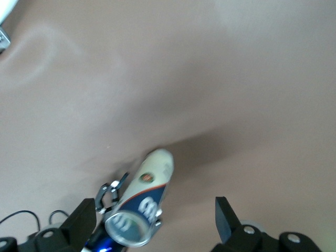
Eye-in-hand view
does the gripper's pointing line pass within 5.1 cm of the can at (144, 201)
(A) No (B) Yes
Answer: (A)
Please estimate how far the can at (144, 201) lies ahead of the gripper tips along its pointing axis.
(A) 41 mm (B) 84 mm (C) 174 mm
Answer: (C)
